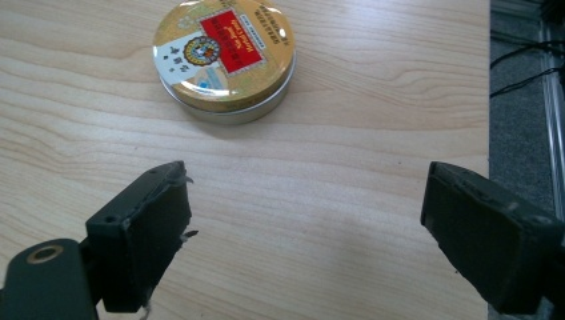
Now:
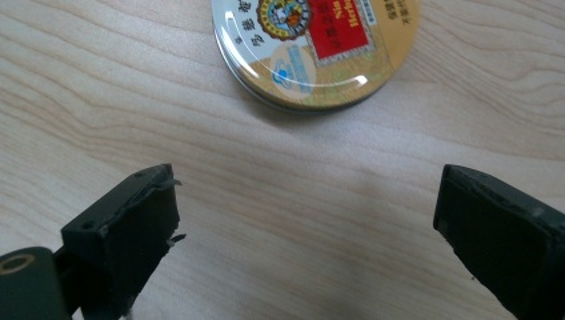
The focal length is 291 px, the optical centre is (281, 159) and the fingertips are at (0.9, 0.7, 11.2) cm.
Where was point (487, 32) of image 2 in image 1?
[362, 53]
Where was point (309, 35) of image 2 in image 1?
[220, 60]
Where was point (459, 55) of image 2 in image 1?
[346, 70]
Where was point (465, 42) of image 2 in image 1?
[348, 61]
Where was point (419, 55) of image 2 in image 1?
[315, 73]
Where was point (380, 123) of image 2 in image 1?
[298, 122]
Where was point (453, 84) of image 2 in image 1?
[347, 88]
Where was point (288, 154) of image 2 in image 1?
[228, 154]
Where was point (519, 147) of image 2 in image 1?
[412, 124]
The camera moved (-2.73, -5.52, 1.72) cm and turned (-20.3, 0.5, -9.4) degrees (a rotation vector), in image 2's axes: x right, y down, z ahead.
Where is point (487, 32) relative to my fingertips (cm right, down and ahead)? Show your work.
Match in image 1: (362, 53)
Lens distortion: small
With the camera's turn undone = (362, 53) rotated by (20.3, -0.5, 9.4) degrees = (406, -67)
Parallax in y = -67 - 32 = -99 px
Pixels from centre = -67 - 159 = -226 px
Depth = (focal length * move down - pixels from centre * move ahead) / parallax = (291 * (-5.52) - (-226) * 1.72) / (-99) = (-1606.32 - (-388.72)) / (-99) = -1217.6 / (-99) = 12.3 cm
Right of the camera = (x - centre x) * depth / focal length = (487 - 281) * 12.3 / 291 = 8.7 cm
Down from the camera = (y - centre y) * depth / focal length = (32 - 159) * 12.3 / 291 = -5.4 cm
Offset = (right, down, depth) - fingertips = (8.7, -5.4, 12.3) - (0.9, 0.7, 11.2) = (7.8, -6.1, 1.1) cm
Would closing now pinch that exact spot? no
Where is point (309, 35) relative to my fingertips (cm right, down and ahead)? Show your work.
Match in image 1: (220, 60)
Lens distortion: small
With the camera's turn undone = (220, 60) rotated by (20.3, -0.5, 9.4) degrees = (234, -89)
Parallax in y = -89 - 35 = -124 px
Pixels from centre = -89 - 159 = -248 px
Depth = (focal length * move down - pixels from centre * move ahead) / parallax = (291 * (-5.52) - (-248) * 1.72) / (-124) = (-1606.32 - (-426.56)) / (-124) = -1179.76 / (-124) = 9.5 cm
Right of the camera = (x - centre x) * depth / focal length = (309 - 281) * 9.5 / 291 = 0.9 cm
Down from the camera = (y - centre y) * depth / focal length = (35 - 159) * 9.5 / 291 = -4.0 cm
Offset = (right, down, depth) - fingertips = (0.9, -4.0, 9.5) - (0.9, 0.7, 11.2) = (0.0, -4.7, -1.7) cm
Would closing now pinch that exact spot? no
